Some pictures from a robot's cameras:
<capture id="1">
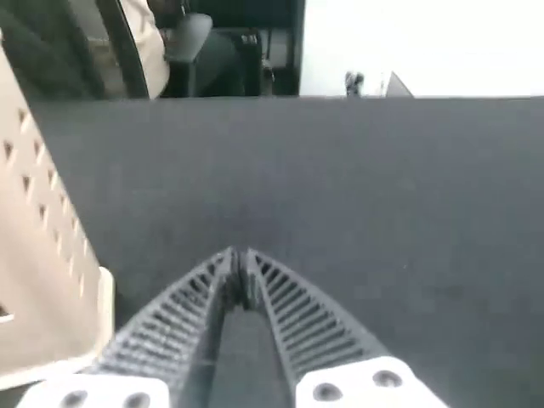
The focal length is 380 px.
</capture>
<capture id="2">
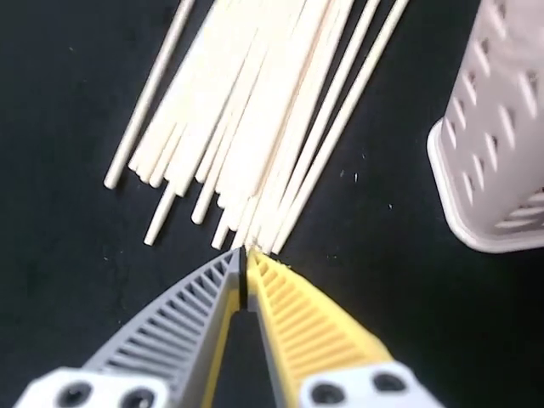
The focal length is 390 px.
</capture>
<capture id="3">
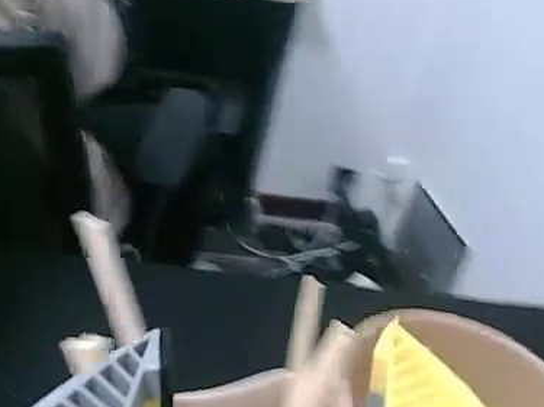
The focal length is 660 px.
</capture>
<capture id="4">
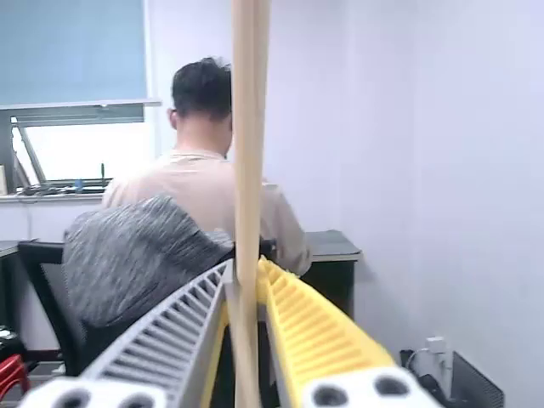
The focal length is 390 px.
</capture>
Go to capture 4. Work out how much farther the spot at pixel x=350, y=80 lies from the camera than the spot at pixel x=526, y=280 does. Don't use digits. seventy-two centimetres
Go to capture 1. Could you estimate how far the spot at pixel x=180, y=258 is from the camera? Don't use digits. twenty-six centimetres
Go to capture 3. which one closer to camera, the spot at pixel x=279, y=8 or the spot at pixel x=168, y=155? the spot at pixel x=168, y=155
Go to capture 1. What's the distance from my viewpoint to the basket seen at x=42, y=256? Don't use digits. fifteen centimetres
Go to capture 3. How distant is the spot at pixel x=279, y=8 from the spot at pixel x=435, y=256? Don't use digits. sixty-five centimetres
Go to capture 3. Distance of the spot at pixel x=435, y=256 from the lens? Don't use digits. one hundred forty-two centimetres
